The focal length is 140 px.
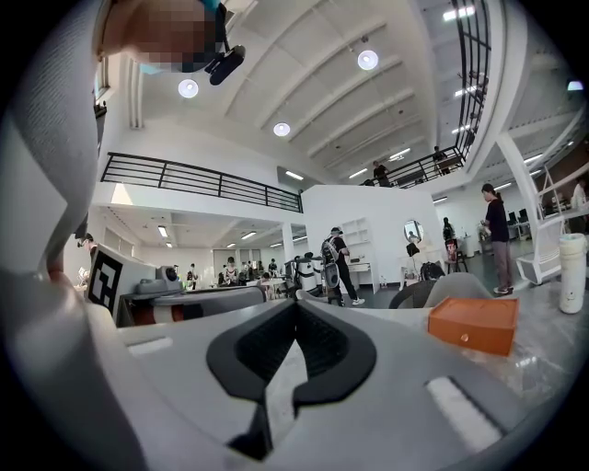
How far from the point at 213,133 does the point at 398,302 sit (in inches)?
227.45

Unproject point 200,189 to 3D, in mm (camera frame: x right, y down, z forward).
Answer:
(-2542, -1067, 3095)

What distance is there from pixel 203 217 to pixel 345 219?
4.08 metres

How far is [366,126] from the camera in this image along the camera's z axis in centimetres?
480.3

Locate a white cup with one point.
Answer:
(572,272)

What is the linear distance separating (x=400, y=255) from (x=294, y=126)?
19.200ft

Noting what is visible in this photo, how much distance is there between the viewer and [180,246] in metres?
5.30

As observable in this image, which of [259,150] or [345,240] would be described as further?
[259,150]

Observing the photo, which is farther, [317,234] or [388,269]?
[317,234]

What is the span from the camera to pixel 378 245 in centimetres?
323.2

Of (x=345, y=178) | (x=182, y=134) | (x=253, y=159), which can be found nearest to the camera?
(x=182, y=134)

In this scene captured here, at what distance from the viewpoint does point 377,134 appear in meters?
5.10

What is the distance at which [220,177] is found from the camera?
3443 millimetres

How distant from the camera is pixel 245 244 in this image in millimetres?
6472

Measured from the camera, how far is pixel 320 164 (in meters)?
7.15

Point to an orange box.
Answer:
(472, 325)

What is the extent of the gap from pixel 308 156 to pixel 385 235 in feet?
17.70

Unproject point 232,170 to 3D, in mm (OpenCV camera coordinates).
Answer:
(-2025, -1863, 3853)

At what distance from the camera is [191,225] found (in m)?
3.82
